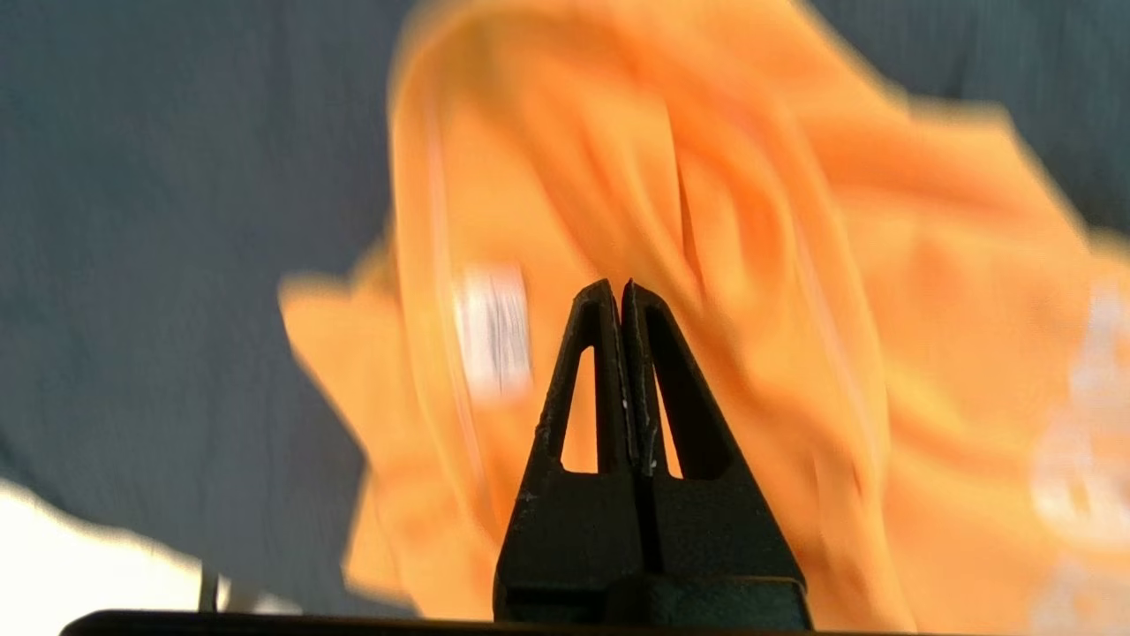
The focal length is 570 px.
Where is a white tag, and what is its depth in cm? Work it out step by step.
Pixel: (492, 323)
Edge pixels: (488, 270), (496, 401)
Size in the image = √((496 - 488)² + (401 - 270)²) = 131 px
Physical size ≈ 4.0 cm
Distance from the camera = focal length × physical size / size in the image = 570 × 4.0 / 131 = 17.4 cm
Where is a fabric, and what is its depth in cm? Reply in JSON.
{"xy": [668, 144], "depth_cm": 15.2}
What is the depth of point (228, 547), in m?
0.212
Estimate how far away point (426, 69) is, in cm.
16.2
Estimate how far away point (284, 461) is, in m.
0.198
